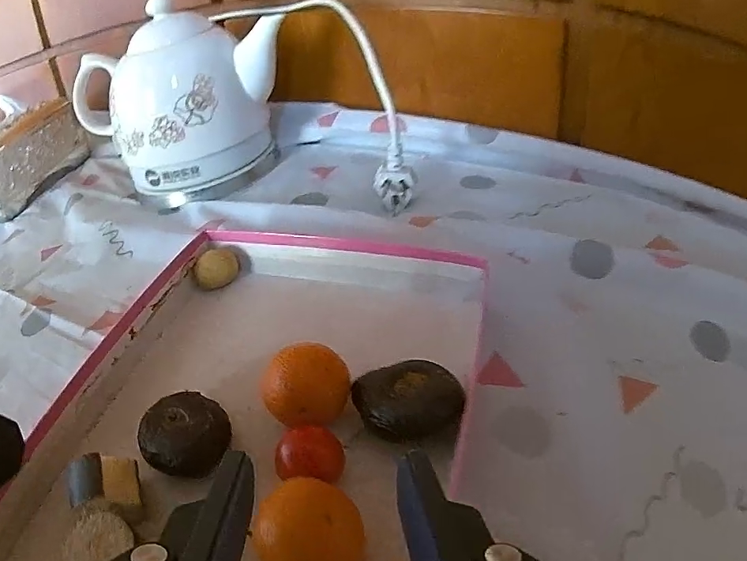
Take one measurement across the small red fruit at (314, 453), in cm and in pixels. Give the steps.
Physical size ≈ 2.8 cm
Edges: (276, 451), (345, 456)
Size in the image = √((345 - 276)² + (456 - 451)²) = 69 px
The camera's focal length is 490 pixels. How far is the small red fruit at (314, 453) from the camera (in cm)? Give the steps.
Depth = focal length × physical size / size in the image = 490 × 2.8 / 69 = 19.9 cm
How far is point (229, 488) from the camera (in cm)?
10.3
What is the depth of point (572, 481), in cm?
19.2
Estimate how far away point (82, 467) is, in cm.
18.5
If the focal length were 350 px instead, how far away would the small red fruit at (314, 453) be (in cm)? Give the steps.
Depth = focal length × physical size / size in the image = 350 × 2.8 / 69 = 14.2 cm
